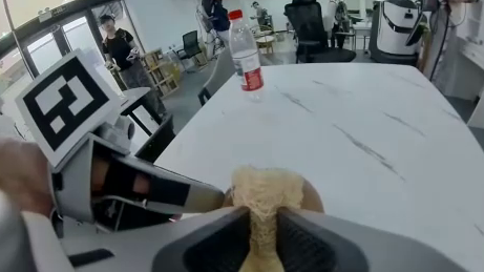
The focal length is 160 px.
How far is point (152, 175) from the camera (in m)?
0.10
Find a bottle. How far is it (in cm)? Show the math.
Position in the image: (244, 47)
Endpoints: (232, 58), (258, 52)
Span in pixels = √((258 - 232)² + (58 - 52)²) = 27 px
Physical span ≈ 6.1 cm
Distance = focal length × physical span / span in pixels = 160 × 6.1 / 27 = 36.1 cm
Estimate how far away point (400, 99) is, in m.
0.32
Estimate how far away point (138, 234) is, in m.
0.05
